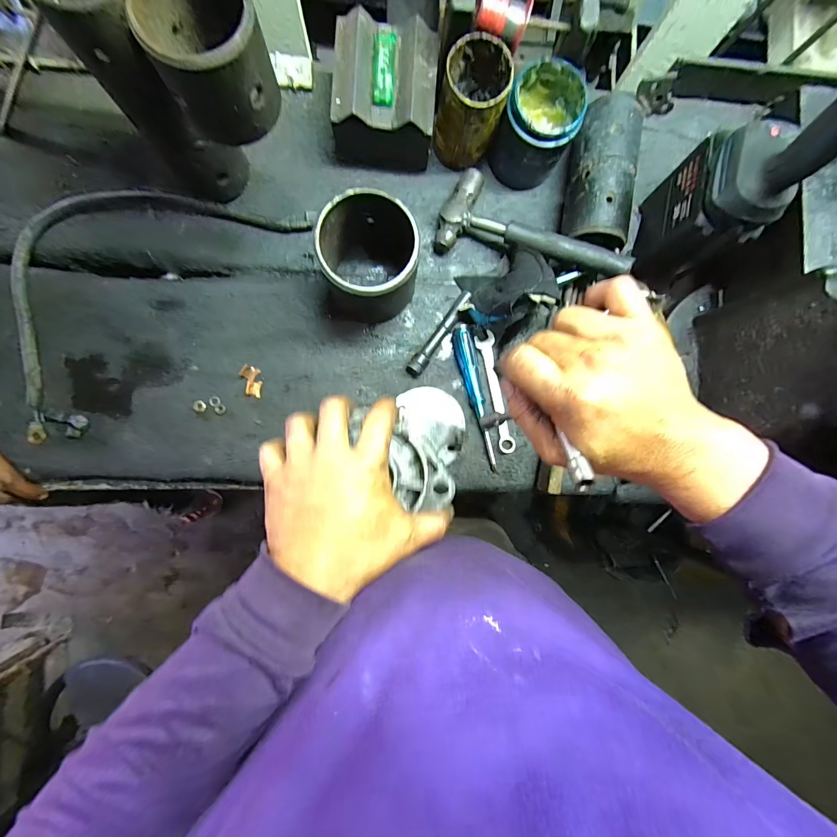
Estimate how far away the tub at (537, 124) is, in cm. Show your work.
Edges: (563, 59), (514, 190)
True size across the view ≈ 17.5 cm
Apparent size = √((563 - 514)² + (190 - 59)²) = 140 px
Focal length ≈ 370 px
Distance from the camera = focal length · true size / apparent size = 370 · 17.5 / 140 = 46.2 cm
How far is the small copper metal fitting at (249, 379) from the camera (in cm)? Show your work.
Edges: (247, 364), (256, 398)
True size across the view ≈ 4.6 cm
Apparent size = √((256 - 247)² + (398 - 364)²) = 35 px
Distance from the camera = focal length · true size / apparent size = 370 · 4.6 / 35 = 48.6 cm
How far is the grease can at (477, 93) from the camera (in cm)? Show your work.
Edges: (485, 33), (459, 171)
True size across the view ≈ 17.3 cm
Apparent size = √((485 - 459)² + (171 - 33)²) = 140 px
Distance from the camera = focal length · true size / apparent size = 370 · 17.3 / 140 = 45.7 cm
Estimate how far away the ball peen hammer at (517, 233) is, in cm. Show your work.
Edges: (435, 231), (633, 259)
True size across the view ≈ 25.6 cm
Apparent size = √((633 - 435)² + (259 - 231)²) = 200 px
Distance from the camera = focal length · true size / apparent size = 370 · 25.6 / 200 = 47.4 cm
